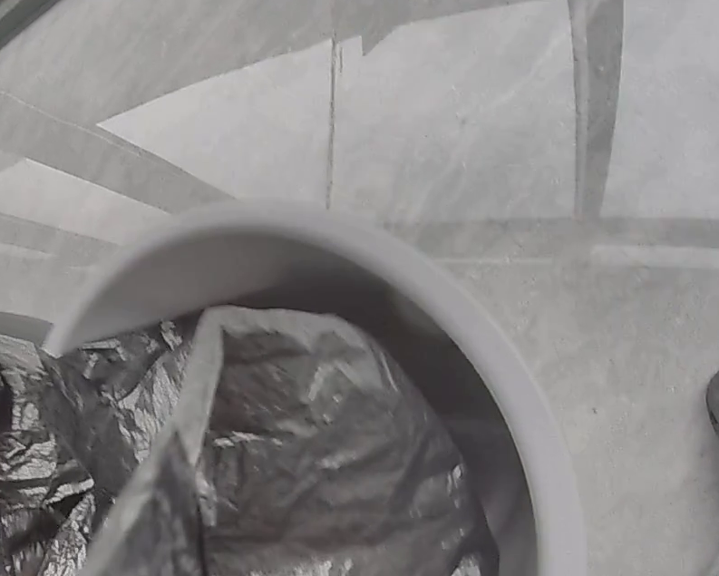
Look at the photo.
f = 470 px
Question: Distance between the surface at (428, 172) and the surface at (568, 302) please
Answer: 14.2 cm

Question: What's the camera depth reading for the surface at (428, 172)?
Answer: 38.6 cm

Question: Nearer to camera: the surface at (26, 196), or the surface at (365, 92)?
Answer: The surface at (365, 92)

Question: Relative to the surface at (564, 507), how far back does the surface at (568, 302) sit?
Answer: 23.2 cm

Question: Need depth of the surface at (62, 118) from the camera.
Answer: 61.5 cm

